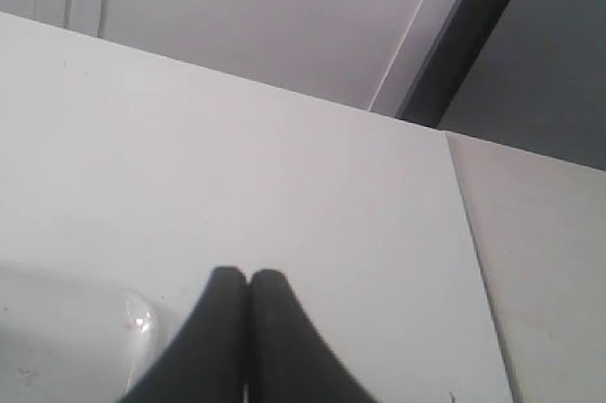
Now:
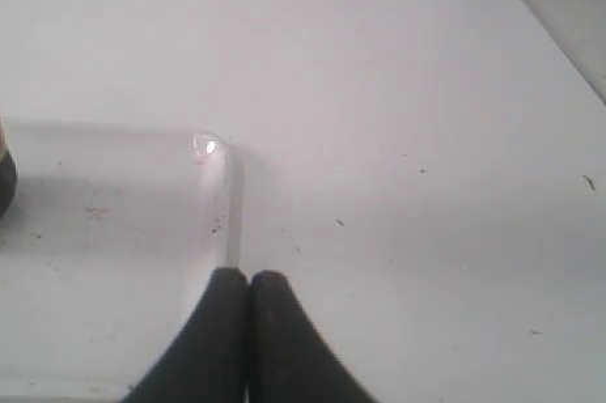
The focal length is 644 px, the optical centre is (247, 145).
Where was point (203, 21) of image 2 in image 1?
[163, 139]
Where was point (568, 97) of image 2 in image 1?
[459, 294]
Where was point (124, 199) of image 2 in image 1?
[56, 363]
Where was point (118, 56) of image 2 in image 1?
[78, 174]
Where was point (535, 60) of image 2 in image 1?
[443, 244]
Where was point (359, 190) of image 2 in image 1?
hidden
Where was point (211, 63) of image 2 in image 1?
[161, 197]
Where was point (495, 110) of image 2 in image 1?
[395, 301]
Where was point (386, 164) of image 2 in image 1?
hidden
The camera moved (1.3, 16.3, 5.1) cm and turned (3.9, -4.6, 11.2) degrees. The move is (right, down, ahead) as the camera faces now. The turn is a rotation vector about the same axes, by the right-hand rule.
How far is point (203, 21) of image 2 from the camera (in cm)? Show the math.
Same point in image 1: (163, 139)
Lens distortion: small
Without the rotation = (163, 139) rotated by (-3.9, 4.6, -11.2) degrees = (219, 194)
Shift in y = 194 − 21 = 173 px
Pixels from centre = 194 − 145 = 49 px
Depth = (focal length × move down − pixels from centre × move ahead) ÷ shift = (644 × 16.3 − 49 × 5.1) ÷ 173 = (10497.2 − 249.9) ÷ 173 = 10247.3 ÷ 173 = 59.2 cm
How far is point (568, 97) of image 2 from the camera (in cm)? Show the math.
Same point in image 1: (459, 294)
Lens distortion: small
Without the rotation = (459, 294) rotated by (-3.9, 4.6, -11.2) degrees = (553, 295)
Shift in y = 295 − 97 = 198 px
Pixels from centre = 295 − 145 = 150 px
Depth = (focal length × move down − pixels from centre × move ahead) ÷ shift = (644 × 16.3 − 150 × 5.1) ÷ 198 = (10497.2 − 765) ÷ 198 = 9732.2 ÷ 198 = 49.2 cm
